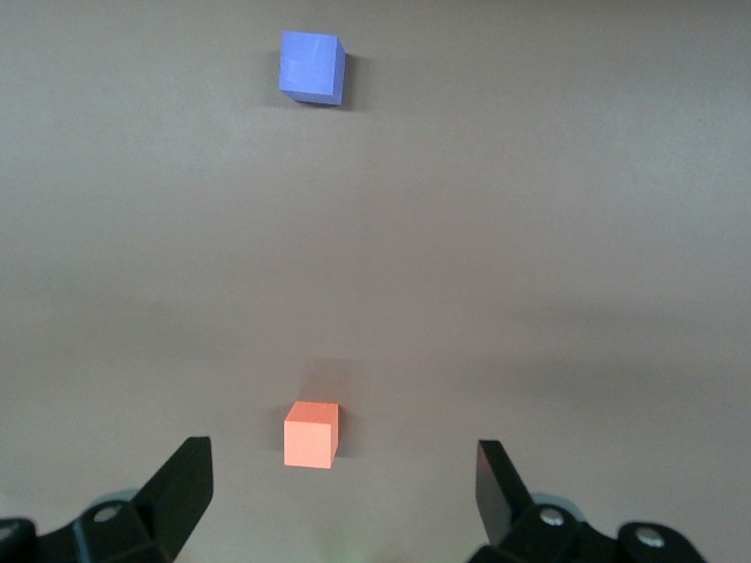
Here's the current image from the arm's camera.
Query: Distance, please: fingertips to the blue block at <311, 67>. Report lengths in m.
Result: 0.437 m
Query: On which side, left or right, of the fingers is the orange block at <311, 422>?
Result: left
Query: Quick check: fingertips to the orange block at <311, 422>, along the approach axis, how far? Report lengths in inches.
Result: 15.7 in
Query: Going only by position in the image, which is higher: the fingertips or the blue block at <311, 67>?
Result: the blue block at <311, 67>
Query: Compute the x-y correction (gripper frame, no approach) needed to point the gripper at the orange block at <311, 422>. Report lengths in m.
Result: left 0.071 m, down 0.165 m
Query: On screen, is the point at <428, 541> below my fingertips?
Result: yes
